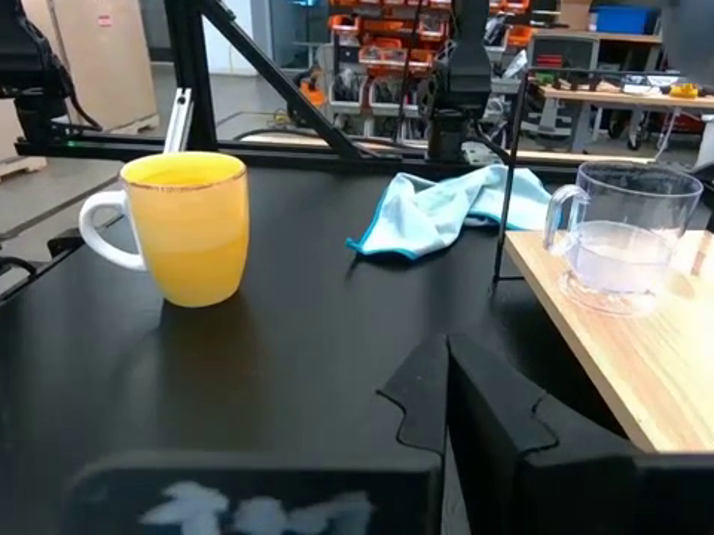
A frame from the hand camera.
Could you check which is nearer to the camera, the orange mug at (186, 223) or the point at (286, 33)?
Pretty sure it's the orange mug at (186, 223).
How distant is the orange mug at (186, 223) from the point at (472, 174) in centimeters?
The distance is about 36.4 centimetres.
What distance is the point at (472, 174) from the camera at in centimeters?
The camera is 58.2 centimetres from the point at (472, 174).
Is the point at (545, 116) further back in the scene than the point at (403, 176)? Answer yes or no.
Yes.
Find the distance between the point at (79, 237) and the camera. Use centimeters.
Looks like 48.8 centimetres.
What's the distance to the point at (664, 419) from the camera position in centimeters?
Looks like 22.1 centimetres.
